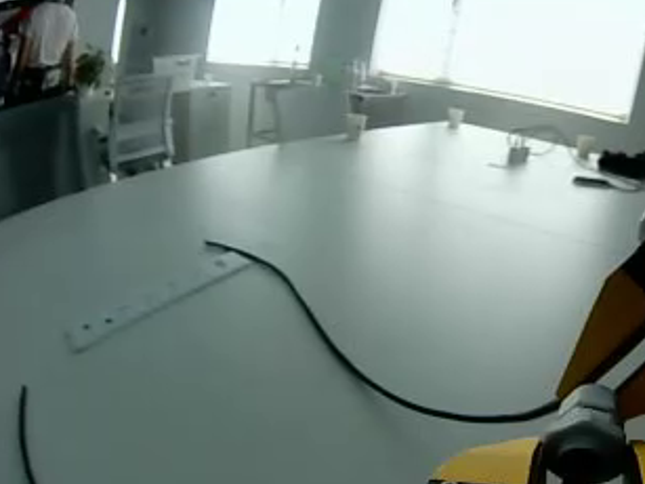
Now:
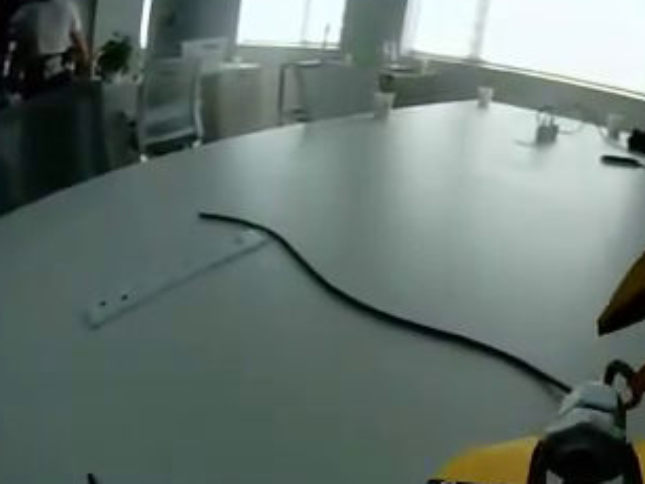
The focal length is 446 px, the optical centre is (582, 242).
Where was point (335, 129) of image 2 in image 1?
[309, 150]
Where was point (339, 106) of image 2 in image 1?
[310, 127]
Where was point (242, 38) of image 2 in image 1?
[212, 56]
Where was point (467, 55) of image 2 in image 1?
[436, 76]
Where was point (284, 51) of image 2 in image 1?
[254, 70]
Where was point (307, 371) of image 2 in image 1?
[295, 397]
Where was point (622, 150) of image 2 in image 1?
[593, 171]
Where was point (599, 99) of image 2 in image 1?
[569, 121]
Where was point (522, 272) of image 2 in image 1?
[501, 295]
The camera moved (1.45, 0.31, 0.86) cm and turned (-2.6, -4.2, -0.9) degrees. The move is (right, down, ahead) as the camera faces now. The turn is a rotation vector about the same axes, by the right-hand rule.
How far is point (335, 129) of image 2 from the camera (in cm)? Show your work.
Same point in image 1: (309, 150)
Lens distortion: too large to triangulate
Depth ~ 110.4 cm
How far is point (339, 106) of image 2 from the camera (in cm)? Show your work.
Same point in image 1: (310, 127)
Lens distortion: too large to triangulate
Depth ~ 133.2 cm
